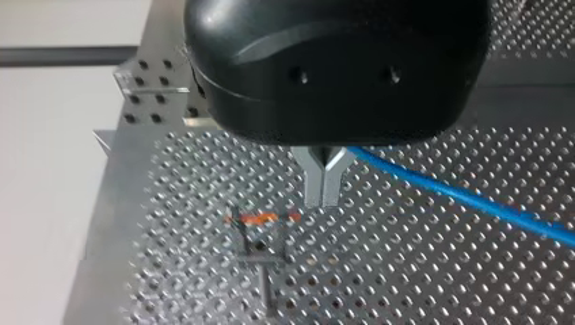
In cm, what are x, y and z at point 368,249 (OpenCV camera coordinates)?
(7.1, 6.9, 38.4)

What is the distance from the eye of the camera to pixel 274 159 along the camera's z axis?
44.0 centimetres

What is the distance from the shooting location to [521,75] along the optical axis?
0.51 metres

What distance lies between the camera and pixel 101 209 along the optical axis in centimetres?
40.6

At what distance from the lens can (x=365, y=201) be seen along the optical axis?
0.41 meters

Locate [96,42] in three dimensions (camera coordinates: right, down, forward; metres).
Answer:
(-0.277, -0.189, 0.588)

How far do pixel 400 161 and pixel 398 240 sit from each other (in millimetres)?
91

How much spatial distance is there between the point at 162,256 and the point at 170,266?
1.3 centimetres

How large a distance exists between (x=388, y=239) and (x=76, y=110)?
410 millimetres

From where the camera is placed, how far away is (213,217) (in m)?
0.40

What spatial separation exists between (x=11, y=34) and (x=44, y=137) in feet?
0.73

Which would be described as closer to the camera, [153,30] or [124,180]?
[124,180]

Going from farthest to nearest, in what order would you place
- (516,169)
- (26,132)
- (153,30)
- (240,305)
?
(153,30) > (26,132) > (516,169) > (240,305)

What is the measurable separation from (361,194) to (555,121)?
9.81 inches

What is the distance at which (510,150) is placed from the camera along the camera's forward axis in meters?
0.45

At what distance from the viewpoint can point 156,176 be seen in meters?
0.43

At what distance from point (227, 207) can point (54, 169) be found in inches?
8.26

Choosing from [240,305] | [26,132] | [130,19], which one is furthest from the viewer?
[130,19]

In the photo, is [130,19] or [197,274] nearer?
[197,274]

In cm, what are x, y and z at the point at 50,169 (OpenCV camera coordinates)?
(-26.8, -0.6, 46.0)

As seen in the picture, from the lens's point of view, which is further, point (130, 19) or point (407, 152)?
point (130, 19)

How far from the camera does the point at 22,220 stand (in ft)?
1.39

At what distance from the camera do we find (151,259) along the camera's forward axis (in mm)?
377
